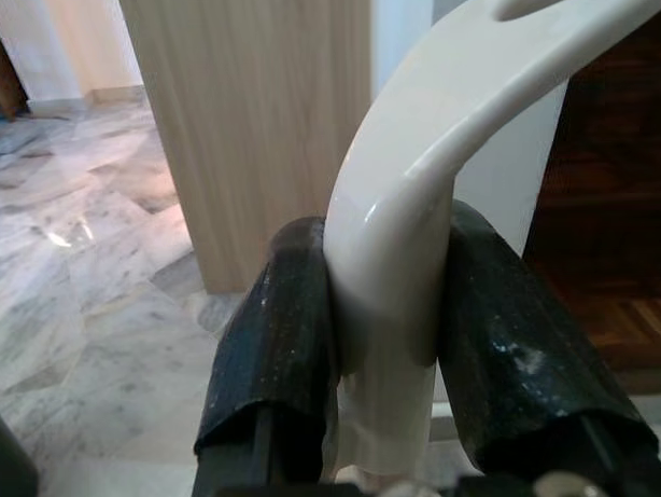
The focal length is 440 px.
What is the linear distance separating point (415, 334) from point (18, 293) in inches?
58.66

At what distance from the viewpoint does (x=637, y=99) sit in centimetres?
93.6

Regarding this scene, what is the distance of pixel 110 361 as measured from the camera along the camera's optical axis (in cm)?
101.9

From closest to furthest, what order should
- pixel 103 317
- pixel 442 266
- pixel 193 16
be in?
pixel 442 266 < pixel 193 16 < pixel 103 317

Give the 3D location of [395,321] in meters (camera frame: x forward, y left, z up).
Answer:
(0.070, -0.010, -0.012)

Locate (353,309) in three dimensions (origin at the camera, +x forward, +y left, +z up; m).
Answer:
(0.070, -0.004, -0.010)

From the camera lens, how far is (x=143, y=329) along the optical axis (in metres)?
1.10

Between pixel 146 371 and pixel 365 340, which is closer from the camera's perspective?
pixel 365 340

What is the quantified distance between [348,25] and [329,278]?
850 mm

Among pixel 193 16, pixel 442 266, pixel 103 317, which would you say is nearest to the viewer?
pixel 442 266

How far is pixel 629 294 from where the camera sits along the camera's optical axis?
82.8 centimetres

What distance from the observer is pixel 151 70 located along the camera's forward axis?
2.771 feet

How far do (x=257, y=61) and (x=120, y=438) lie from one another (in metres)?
0.79

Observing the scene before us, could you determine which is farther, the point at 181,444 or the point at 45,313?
the point at 45,313

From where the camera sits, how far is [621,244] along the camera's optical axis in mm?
883

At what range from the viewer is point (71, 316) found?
3.786 feet

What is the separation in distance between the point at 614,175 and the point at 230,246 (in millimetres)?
852

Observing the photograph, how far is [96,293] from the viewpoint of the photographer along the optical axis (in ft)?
4.01

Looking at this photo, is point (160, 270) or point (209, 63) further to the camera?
point (160, 270)

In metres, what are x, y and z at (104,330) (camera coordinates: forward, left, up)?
(1.105, 0.573, -0.207)

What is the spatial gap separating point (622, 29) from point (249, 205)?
97.3 centimetres

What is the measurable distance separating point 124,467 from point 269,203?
60.3cm

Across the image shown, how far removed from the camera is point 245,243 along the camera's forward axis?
108.1 cm
